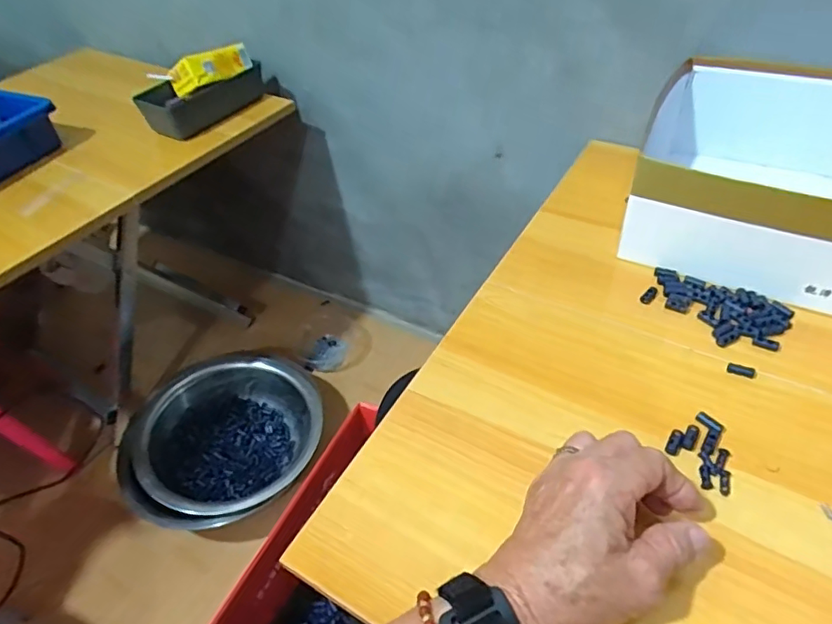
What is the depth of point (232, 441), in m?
0.871
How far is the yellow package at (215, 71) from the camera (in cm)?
81.5
